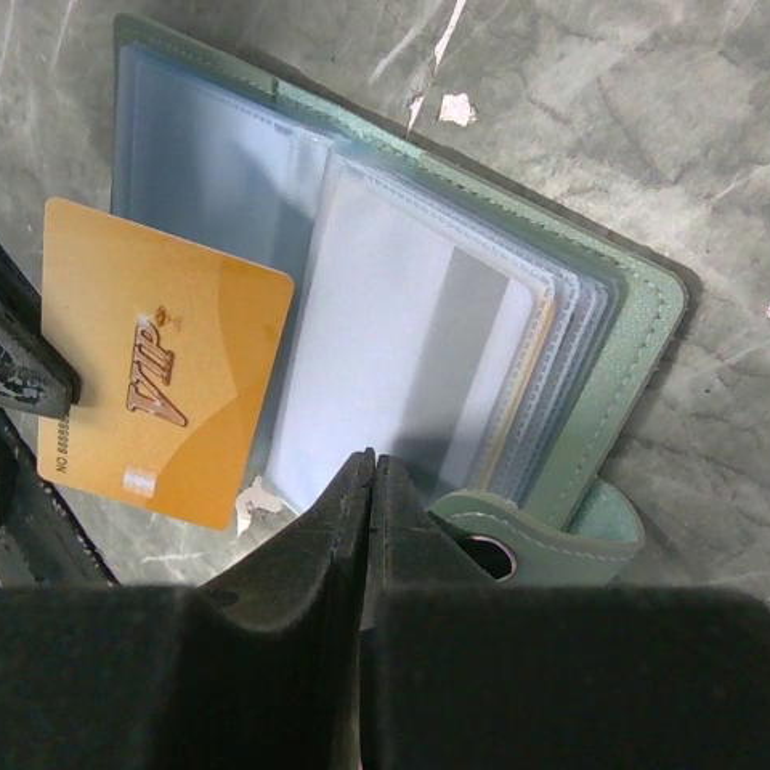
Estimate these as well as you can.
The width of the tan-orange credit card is 5cm.
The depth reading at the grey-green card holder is 12cm.
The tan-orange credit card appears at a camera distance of 17cm.
